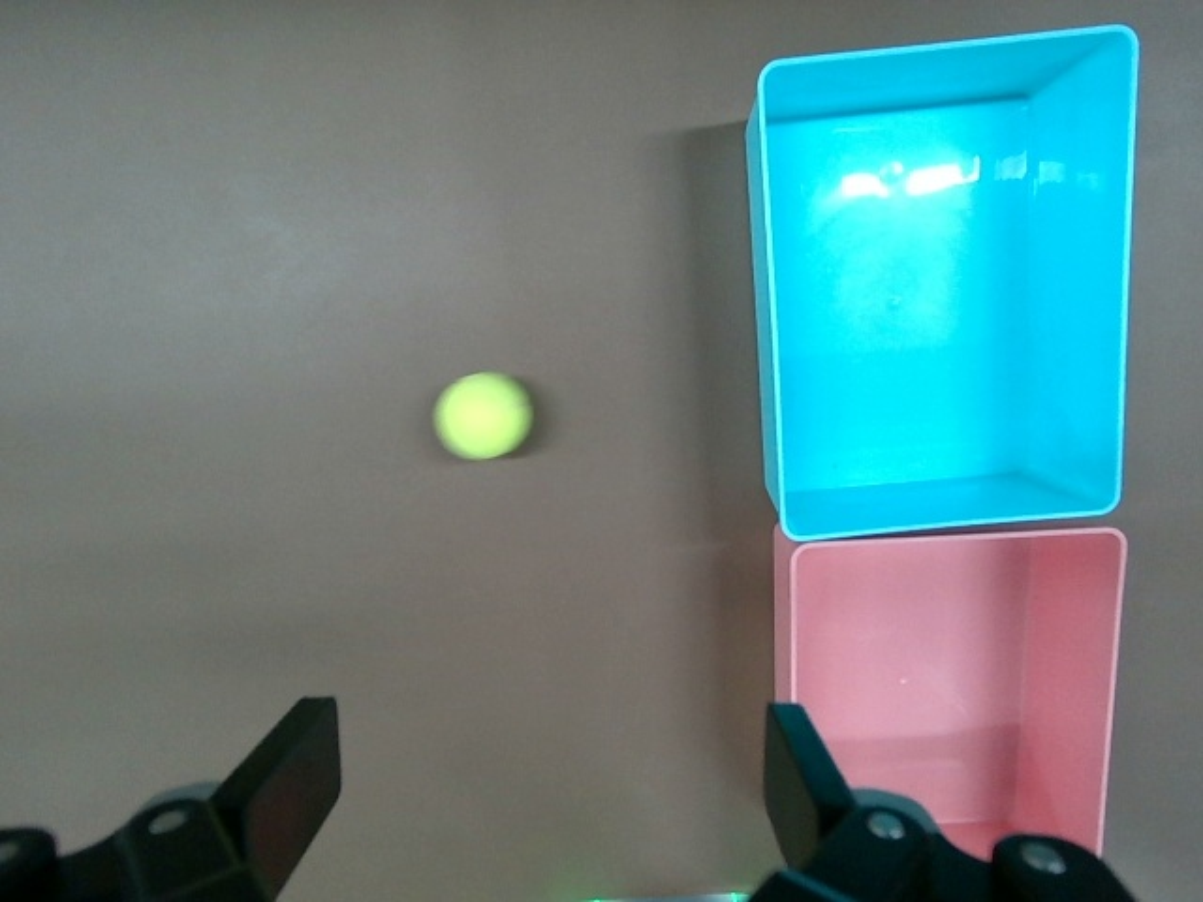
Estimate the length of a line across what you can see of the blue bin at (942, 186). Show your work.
True span ≈ 32.3 cm
Opposite edges: (938, 43), (966, 525)
Span in pixels = √((966 − 938)² + (525 − 43)²) = 483 px
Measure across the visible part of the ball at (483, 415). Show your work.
True span ≈ 6.8 cm
Opposite edges: (483, 373), (483, 459)
Span in pixels = 459 − 373 = 86 px
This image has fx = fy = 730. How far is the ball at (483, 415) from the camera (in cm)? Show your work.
Distance from the camera = focal length × true span / span in pixels = 730 × 6.8 / 86 = 57.7 cm
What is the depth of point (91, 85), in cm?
56.1
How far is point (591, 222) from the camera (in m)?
0.576
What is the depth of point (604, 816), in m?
0.670
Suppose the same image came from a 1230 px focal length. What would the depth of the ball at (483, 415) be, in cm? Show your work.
Distance from the camera = focal length × true span / span in pixels = 1230 × 6.8 / 86 = 97.3 cm
